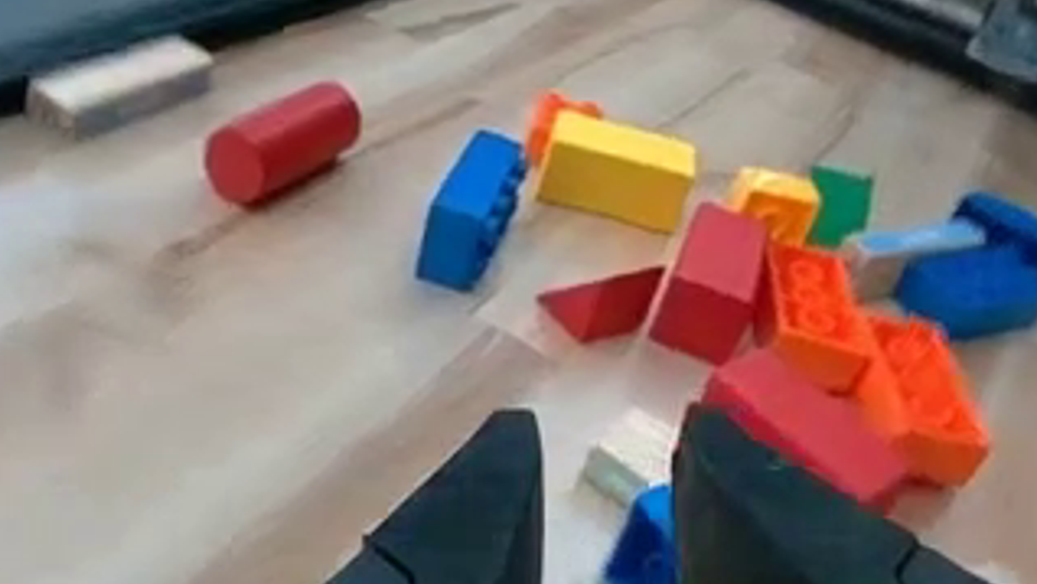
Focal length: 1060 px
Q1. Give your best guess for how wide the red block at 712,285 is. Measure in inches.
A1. 1.2 inches

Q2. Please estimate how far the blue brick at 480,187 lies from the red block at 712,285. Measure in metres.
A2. 0.089 metres

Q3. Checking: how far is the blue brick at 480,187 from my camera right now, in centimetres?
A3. 38.1 centimetres

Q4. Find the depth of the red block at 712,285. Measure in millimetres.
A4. 369 millimetres

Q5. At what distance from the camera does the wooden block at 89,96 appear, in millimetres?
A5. 399 millimetres

